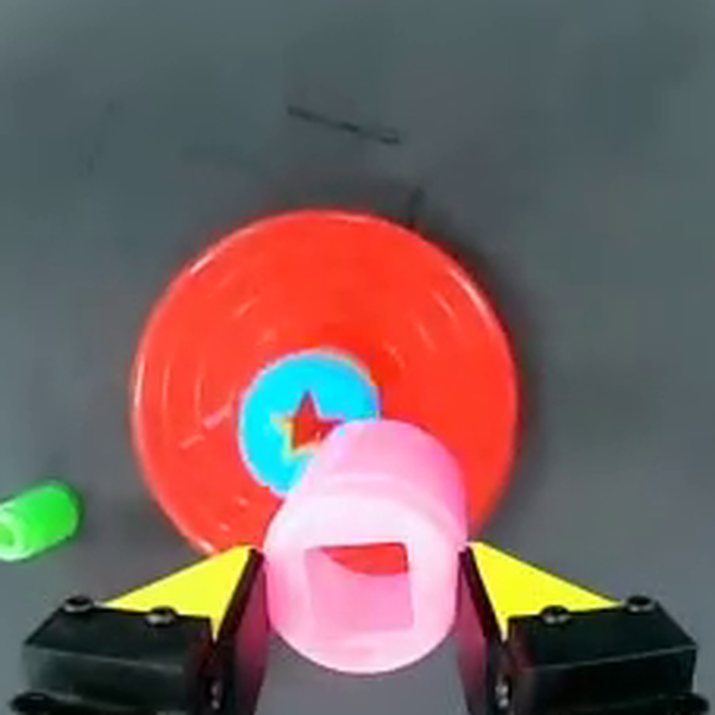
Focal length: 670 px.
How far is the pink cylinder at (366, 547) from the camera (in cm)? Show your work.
Real size: about 3.4 cm
Endpoints: (264, 547), (462, 547)
Apparent size = 462 - 264 = 198 px
Depth = focal length * real size / apparent size = 670 * 3.4 / 198 = 11.5 cm
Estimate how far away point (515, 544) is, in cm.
29.7
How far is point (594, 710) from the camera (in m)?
0.071
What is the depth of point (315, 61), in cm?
31.0
